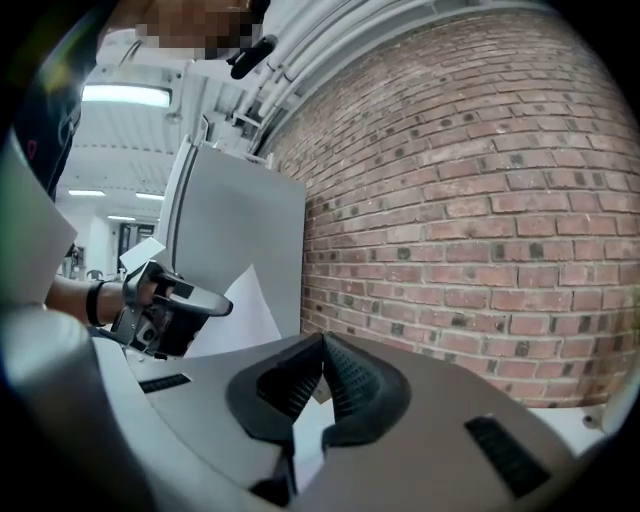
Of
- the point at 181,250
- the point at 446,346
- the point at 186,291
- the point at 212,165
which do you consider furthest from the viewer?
the point at 212,165

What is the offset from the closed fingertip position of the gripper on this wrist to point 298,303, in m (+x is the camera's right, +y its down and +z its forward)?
(-0.109, 0.182, 0.598)

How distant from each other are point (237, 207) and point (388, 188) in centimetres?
55.9

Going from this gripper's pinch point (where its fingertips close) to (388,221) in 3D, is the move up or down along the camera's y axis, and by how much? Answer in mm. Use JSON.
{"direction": "up", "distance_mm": 167}

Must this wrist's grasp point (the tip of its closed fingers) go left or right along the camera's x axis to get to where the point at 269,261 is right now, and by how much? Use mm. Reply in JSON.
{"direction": "left", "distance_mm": 212}

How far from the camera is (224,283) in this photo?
1.571ft

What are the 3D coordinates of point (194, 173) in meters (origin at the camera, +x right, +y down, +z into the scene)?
(-0.442, -0.281, 0.393)

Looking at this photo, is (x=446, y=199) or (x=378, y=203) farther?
(x=378, y=203)

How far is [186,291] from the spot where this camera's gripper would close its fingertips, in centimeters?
16.5

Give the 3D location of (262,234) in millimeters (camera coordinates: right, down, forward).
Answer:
(-243, -82, 585)

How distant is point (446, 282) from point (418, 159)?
407mm

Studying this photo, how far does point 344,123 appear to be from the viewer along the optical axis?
0.681m

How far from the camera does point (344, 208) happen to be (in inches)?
25.36

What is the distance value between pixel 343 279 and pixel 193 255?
0.559 meters

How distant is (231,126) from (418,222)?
2.189 metres

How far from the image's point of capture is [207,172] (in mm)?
424

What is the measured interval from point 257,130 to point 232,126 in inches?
13.00

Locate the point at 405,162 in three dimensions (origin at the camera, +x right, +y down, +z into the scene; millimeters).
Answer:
(293, -326, 449)

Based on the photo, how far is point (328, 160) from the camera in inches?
29.59

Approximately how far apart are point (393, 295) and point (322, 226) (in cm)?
45.6

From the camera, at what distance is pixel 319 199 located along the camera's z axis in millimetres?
778

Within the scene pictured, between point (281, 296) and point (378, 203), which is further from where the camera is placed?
point (281, 296)

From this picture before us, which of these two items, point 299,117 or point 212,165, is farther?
point 299,117

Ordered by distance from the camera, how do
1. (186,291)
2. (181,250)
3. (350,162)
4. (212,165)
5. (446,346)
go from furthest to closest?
(350,162), (212,165), (181,250), (446,346), (186,291)

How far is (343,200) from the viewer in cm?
65.1

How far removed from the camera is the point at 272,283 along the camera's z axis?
24.17 inches

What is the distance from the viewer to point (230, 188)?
1.601ft
